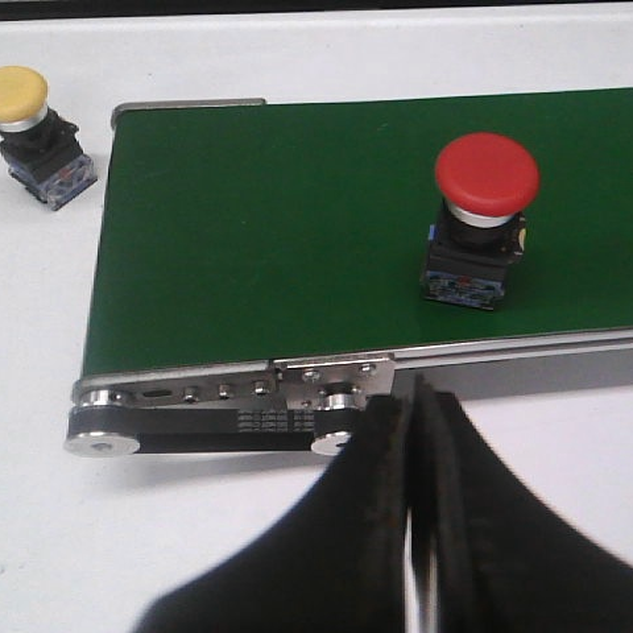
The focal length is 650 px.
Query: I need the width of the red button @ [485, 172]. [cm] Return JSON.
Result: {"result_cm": 3.7}
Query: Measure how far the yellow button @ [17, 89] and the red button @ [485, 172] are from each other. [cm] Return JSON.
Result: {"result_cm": 25.8}
